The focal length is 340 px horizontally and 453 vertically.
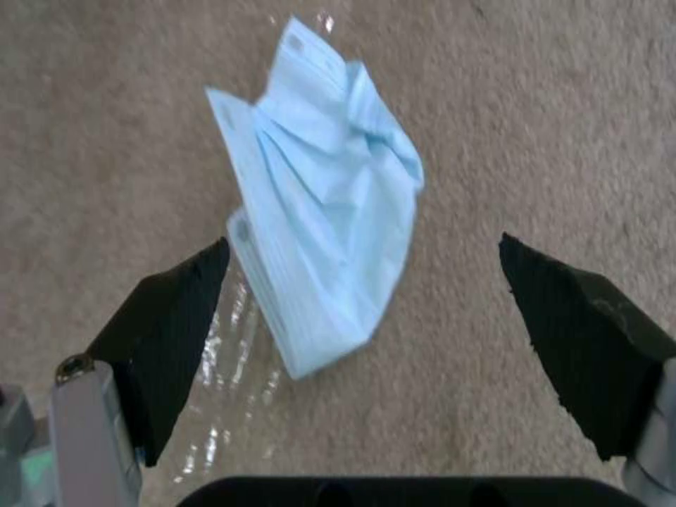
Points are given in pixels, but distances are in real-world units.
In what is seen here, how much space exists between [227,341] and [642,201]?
214 millimetres

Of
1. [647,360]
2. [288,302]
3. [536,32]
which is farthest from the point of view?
[536,32]

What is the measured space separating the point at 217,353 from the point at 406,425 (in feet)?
0.293

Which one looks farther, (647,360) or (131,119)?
(131,119)

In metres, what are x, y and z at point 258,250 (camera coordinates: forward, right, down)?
(0.152, -0.035, -0.001)

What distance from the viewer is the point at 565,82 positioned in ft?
0.602

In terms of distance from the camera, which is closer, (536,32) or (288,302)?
(288,302)

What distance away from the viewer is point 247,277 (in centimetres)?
15.7

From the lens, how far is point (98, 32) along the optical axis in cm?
17.5

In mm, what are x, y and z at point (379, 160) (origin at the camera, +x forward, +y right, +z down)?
(154, 18, -31)

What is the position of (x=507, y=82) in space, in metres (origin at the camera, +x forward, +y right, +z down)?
(0.182, 0.090, -0.069)

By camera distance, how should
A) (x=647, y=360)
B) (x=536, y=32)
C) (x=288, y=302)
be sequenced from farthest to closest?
(x=536, y=32) > (x=288, y=302) > (x=647, y=360)

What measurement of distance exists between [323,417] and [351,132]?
0.326 feet

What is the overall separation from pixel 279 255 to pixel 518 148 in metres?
0.129

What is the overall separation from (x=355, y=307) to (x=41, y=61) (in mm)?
182

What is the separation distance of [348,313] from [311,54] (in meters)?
0.093

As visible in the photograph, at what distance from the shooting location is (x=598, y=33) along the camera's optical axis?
0.616 ft

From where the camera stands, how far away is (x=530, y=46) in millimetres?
185

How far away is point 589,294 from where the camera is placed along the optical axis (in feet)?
0.280

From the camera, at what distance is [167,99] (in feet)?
0.563

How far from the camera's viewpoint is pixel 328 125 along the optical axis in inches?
6.38

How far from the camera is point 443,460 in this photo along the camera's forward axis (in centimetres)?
15.5

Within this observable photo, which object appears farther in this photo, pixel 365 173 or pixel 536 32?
pixel 536 32
